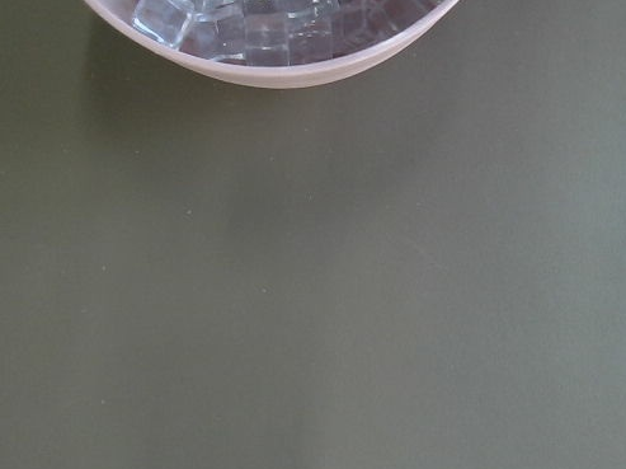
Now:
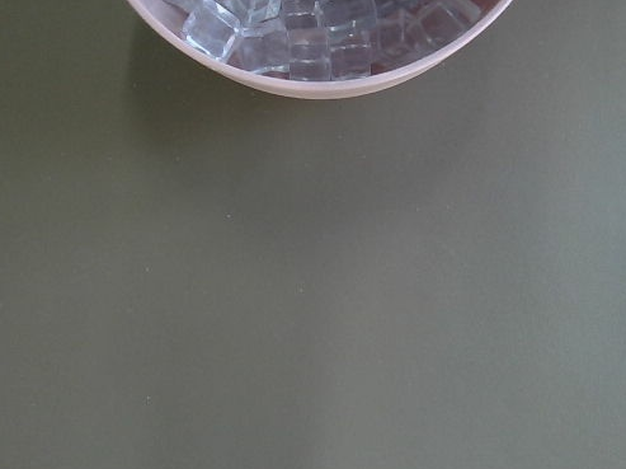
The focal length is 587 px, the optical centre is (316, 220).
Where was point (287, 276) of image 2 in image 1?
[249, 276]
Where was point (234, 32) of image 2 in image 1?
[186, 17]
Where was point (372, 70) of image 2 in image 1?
[334, 57]
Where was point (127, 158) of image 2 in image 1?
[83, 152]
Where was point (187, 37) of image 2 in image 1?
[137, 23]
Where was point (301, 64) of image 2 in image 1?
[259, 51]
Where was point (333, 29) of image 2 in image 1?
[292, 16]
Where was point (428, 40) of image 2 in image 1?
[393, 27]
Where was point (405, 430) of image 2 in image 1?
[371, 439]
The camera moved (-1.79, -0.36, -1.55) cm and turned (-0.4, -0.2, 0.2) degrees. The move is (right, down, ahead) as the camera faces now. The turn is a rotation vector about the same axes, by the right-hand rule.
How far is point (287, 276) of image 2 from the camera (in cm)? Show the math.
Same point in image 1: (249, 276)
Lens distortion: small
With the camera's turn undone = (249, 276) rotated by (0.4, 0.2, -0.2) degrees = (251, 272)
Parallax in x = 251 - 287 = -36 px
Pixels from centre = 251 - 316 = -65 px
Depth = (focal length · move right - pixels from centre · move ahead) / parallax = (587 · (-1.79) - (-65) · (-1.55)) / (-36) = (-1050.73 - 100.75) / (-36) = -1151.48 / (-36) = 32.0 cm
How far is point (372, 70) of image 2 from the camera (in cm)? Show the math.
Same point in image 1: (334, 57)
Lens distortion: small
With the camera's turn undone = (334, 57) rotated by (0.4, 0.2, -0.2) degrees = (336, 52)
Parallax in x = 336 - 372 = -36 px
Pixels from centre = 336 - 316 = 20 px
Depth = (focal length · move right - pixels from centre · move ahead) / parallax = (587 · (-1.79) - 20 · (-1.55)) / (-36) = (-1050.73 - (-31)) / (-36) = -1019.73 / (-36) = 28.3 cm
